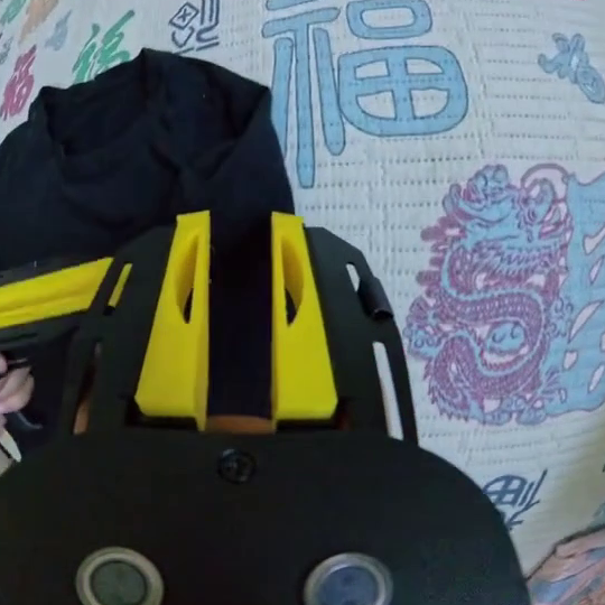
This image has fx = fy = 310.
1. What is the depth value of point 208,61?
about 19.5 cm
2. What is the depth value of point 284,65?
about 18.5 cm
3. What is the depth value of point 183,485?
about 4.8 cm
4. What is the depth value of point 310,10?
about 17.1 cm
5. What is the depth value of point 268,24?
about 18.0 cm
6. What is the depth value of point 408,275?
about 19.4 cm
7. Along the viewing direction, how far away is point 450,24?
about 15.4 cm
